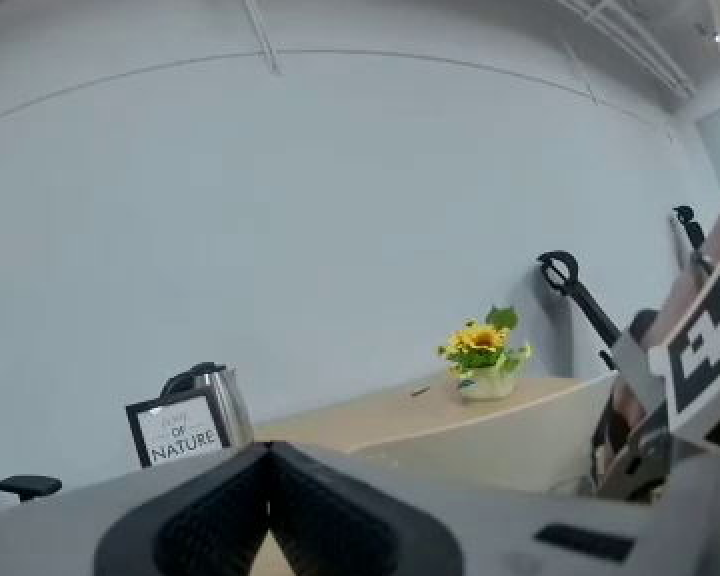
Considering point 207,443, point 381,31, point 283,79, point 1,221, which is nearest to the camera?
point 207,443

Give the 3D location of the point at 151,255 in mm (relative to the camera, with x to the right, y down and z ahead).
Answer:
(-614, -107, 752)

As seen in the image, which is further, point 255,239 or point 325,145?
point 325,145

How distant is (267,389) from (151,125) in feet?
3.24

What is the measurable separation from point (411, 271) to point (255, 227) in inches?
21.57

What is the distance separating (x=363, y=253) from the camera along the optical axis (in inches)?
40.32

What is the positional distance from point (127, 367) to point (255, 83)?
3.655 ft

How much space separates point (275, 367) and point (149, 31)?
4.829 feet

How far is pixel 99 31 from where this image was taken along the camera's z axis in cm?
74.2

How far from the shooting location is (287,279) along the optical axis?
0.91 m

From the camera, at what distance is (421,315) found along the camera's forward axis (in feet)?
3.53

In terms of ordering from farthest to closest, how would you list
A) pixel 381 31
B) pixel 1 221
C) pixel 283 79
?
1. pixel 381 31
2. pixel 283 79
3. pixel 1 221

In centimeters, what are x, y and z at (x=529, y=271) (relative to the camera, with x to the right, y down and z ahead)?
(73.3, -7.3, 132.3)

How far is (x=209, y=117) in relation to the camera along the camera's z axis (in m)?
0.89

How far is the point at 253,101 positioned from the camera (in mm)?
962

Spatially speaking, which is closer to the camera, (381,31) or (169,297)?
(169,297)

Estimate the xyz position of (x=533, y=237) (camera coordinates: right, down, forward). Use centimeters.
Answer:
(78.6, -22.4, 137.0)

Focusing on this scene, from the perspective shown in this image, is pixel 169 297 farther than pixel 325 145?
No

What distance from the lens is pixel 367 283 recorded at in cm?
101.4

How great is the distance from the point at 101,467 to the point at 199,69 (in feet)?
4.82

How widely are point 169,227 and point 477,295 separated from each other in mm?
1111

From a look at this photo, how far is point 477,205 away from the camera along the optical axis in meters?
1.26

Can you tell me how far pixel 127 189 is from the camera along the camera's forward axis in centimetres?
74.3
